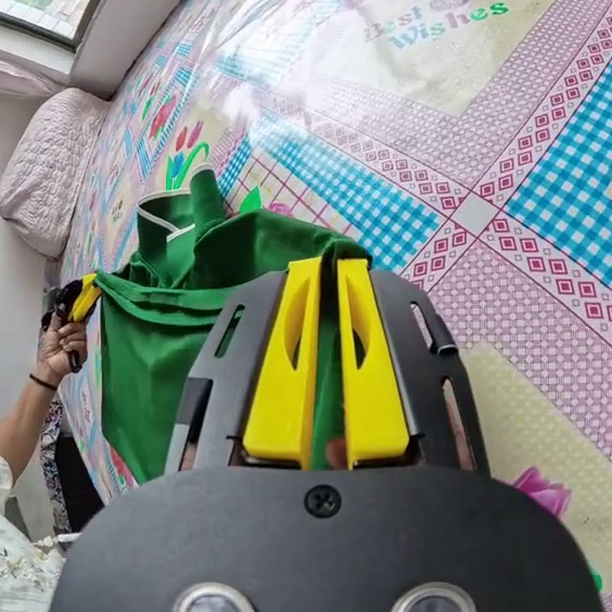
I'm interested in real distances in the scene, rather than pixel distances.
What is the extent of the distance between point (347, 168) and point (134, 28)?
2076 millimetres

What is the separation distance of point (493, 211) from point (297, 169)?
7.01 inches

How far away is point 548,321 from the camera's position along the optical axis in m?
0.126

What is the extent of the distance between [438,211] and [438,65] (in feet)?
0.407

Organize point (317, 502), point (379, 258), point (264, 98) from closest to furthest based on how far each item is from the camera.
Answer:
point (317, 502) → point (379, 258) → point (264, 98)

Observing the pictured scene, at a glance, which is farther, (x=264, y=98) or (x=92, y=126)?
(x=92, y=126)

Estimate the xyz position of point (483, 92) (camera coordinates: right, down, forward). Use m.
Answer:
(0.118, -0.140, 0.149)

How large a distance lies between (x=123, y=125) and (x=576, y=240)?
145.5 cm

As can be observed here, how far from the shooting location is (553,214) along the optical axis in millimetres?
124

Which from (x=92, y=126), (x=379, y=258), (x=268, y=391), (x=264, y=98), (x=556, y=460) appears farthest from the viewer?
(x=92, y=126)

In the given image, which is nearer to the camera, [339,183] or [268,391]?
[268,391]

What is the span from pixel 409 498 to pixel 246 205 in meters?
0.310

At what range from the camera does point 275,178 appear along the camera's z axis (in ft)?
0.934

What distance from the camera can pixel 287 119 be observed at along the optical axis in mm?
284

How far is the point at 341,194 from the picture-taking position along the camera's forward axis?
0.226m

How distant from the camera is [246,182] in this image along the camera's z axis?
12.48 inches

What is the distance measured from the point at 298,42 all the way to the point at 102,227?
0.852m

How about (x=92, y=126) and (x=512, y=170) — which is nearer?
(x=512, y=170)

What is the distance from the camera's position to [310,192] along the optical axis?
24.8cm

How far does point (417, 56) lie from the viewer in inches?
7.21

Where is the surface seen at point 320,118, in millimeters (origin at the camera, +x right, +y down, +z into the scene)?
(11, -174, 250)

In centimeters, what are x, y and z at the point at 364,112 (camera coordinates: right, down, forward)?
(4.6, -15.9, 21.6)

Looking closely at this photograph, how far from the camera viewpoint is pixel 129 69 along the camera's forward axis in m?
1.496
